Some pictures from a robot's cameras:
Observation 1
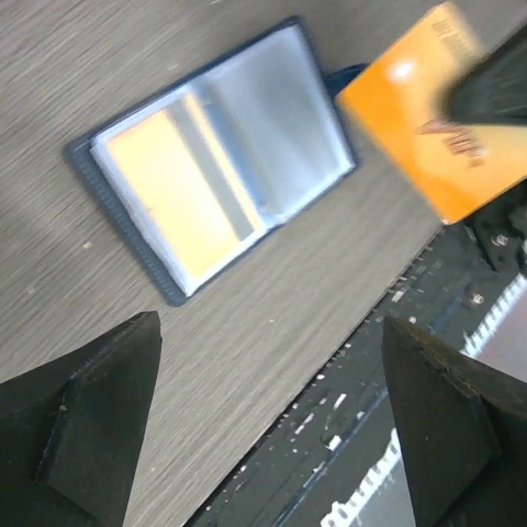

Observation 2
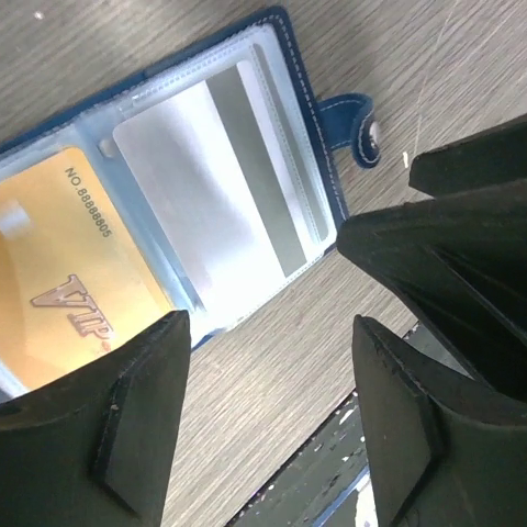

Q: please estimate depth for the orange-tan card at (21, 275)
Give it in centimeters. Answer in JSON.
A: {"result_cm": 14.3}
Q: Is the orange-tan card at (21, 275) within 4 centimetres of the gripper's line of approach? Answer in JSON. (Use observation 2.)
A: {"result": false}
